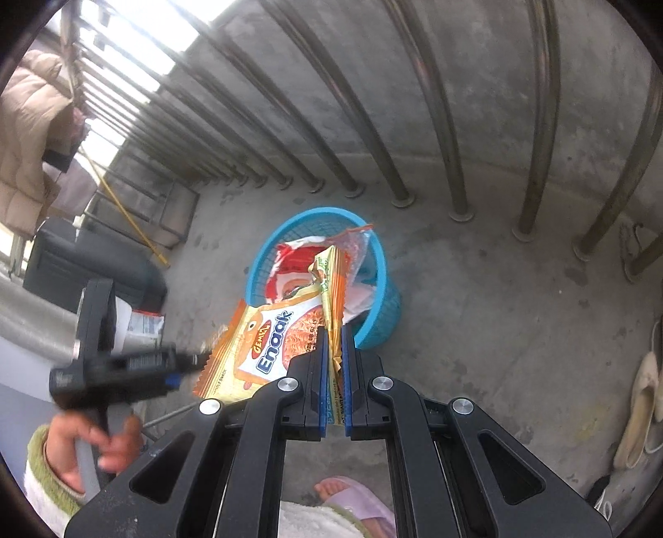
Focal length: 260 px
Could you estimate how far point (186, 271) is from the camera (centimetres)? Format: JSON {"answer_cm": 102.1}
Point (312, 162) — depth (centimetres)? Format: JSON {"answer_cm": 76.7}
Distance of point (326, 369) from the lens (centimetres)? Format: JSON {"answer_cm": 9.2}
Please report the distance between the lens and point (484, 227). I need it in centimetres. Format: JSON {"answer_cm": 45.8}
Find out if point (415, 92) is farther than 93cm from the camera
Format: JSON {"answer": false}
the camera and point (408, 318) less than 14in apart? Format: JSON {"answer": false}
